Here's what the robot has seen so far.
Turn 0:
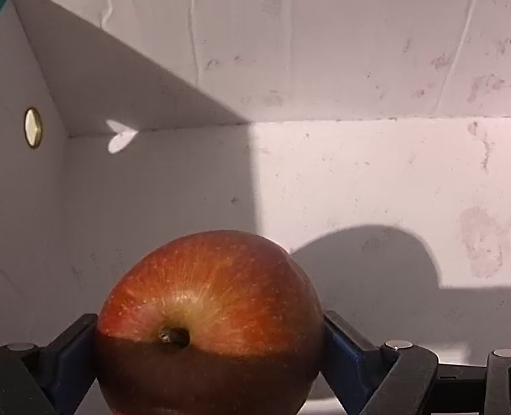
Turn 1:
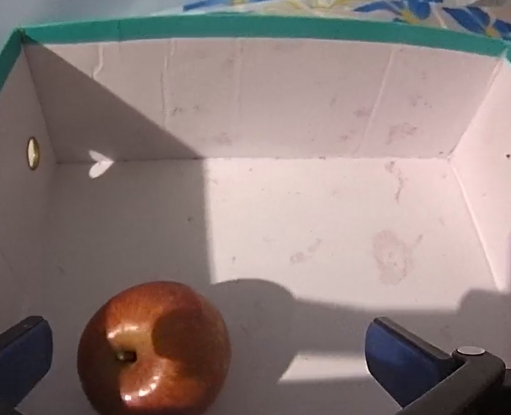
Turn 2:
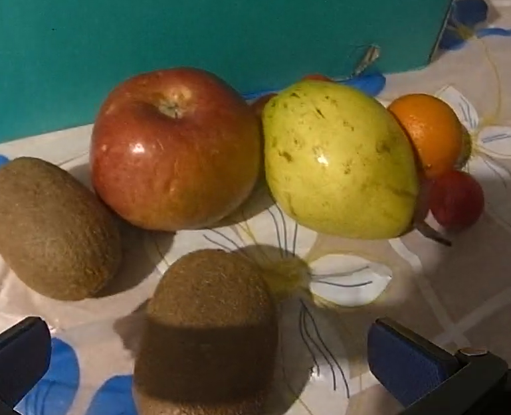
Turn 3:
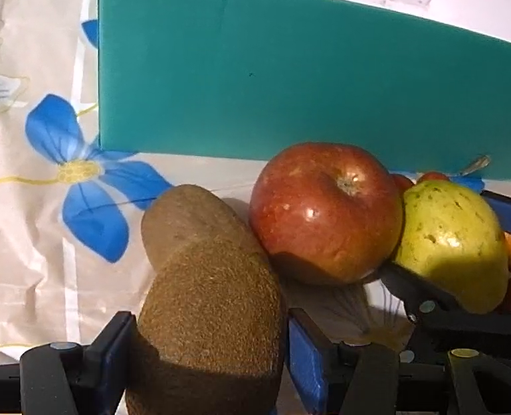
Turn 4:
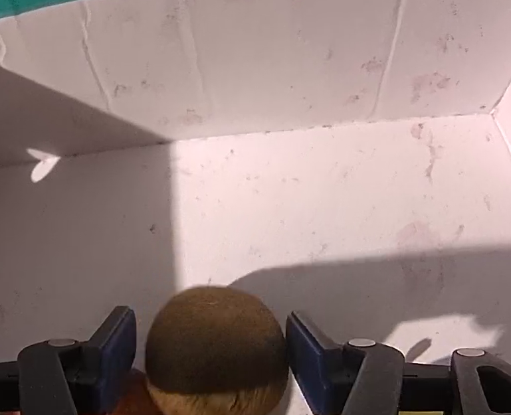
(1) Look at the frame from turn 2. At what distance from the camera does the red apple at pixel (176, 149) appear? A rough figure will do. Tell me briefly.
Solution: That's 17 cm.
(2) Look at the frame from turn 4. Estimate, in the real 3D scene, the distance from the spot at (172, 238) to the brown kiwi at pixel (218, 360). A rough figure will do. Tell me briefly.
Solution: 10 cm
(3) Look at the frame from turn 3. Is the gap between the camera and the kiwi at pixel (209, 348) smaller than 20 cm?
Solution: Yep
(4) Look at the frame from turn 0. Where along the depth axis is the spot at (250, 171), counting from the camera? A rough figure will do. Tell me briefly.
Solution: About 24 cm from the camera.
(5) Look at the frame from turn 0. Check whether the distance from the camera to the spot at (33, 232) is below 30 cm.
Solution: Yep
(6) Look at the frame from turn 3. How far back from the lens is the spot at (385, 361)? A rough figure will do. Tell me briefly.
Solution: Roughly 10 cm from the viewpoint.
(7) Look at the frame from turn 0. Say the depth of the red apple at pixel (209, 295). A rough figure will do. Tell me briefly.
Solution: 11 cm, roughly.
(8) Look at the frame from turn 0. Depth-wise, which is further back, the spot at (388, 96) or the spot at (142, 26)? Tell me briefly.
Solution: The spot at (388, 96) is further.
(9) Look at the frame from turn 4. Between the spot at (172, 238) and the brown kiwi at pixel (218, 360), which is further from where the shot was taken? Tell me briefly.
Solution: The spot at (172, 238), by depth.
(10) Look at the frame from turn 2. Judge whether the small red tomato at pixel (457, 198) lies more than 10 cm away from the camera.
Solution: Yep
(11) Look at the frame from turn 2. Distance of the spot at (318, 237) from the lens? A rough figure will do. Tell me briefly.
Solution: 21 cm.
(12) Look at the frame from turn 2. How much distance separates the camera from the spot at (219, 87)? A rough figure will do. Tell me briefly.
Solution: Maybe 19 cm.
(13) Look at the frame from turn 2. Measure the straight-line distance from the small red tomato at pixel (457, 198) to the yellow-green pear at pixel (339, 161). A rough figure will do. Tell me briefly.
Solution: Just about 7 cm.
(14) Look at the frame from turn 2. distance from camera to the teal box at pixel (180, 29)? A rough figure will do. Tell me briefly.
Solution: 21 cm.
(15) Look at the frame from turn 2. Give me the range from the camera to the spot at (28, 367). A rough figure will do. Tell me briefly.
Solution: 12 cm.
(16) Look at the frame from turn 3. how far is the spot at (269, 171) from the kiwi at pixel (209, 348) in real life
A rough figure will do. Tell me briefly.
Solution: Looks like 11 cm.
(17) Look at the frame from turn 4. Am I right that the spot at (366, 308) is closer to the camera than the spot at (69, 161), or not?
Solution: Yep
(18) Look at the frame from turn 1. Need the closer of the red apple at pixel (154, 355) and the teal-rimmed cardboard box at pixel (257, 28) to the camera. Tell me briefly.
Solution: Looks like the red apple.
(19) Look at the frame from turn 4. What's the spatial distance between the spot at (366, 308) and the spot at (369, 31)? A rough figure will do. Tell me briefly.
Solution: Just about 12 cm.
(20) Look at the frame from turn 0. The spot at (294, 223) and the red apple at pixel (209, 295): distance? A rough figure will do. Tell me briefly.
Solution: Close to 12 cm.
